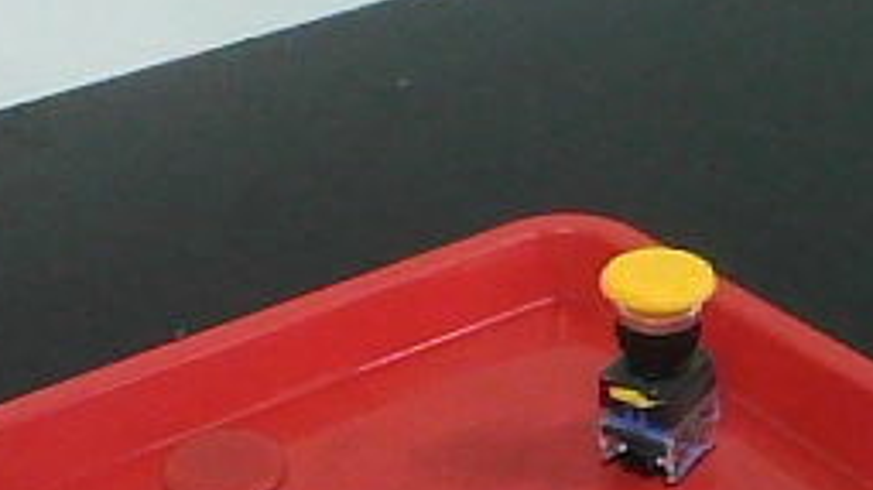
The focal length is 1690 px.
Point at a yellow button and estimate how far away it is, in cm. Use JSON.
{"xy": [662, 282], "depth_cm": 58.3}
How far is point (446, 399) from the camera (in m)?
0.671
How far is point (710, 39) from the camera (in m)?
0.972
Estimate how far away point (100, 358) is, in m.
0.735
